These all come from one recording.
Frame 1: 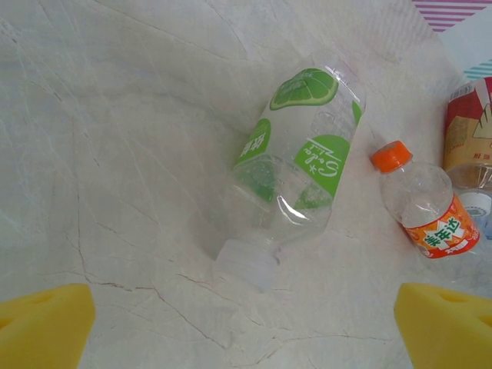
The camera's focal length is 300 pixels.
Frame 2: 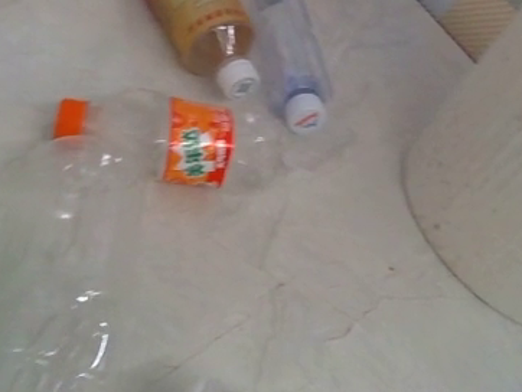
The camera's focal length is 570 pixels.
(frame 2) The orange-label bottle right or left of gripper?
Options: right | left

left

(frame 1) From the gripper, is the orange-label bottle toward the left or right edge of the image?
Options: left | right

right

